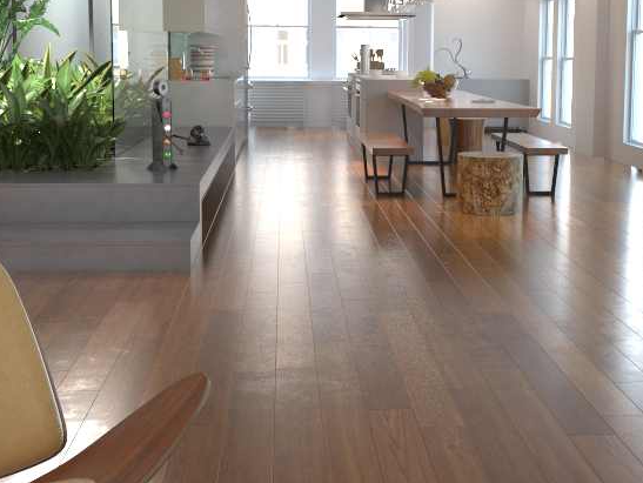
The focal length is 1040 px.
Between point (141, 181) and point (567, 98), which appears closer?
point (141, 181)

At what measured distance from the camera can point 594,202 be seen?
7690mm

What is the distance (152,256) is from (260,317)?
45.1 inches

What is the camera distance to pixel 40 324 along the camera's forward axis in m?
4.36

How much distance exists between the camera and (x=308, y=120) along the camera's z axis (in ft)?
49.7

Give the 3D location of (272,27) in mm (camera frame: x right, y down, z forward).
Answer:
(-722, -3118, 15094)

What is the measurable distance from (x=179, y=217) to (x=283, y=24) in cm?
967

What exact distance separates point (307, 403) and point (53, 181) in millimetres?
3096

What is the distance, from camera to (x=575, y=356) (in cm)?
385

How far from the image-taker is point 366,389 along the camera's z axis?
3510mm

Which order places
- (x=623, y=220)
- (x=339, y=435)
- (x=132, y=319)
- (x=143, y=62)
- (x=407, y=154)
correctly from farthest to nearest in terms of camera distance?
(x=143, y=62) > (x=407, y=154) > (x=623, y=220) > (x=132, y=319) > (x=339, y=435)

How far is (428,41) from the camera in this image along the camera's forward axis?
49.3 ft

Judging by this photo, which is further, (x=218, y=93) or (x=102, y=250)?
(x=218, y=93)

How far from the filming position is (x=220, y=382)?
360 centimetres

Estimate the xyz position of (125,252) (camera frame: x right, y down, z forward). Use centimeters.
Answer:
(-99, 5, 537)

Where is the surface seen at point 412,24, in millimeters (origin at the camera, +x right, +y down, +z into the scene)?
(1316, -3167, 14971)

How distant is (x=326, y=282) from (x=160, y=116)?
6.50 ft

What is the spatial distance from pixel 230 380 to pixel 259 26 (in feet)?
39.4

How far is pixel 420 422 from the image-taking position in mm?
3201

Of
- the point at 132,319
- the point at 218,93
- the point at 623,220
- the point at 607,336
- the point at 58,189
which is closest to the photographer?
the point at 607,336

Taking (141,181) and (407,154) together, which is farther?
(407,154)

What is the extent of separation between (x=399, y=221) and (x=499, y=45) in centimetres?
844

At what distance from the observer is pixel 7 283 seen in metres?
2.20
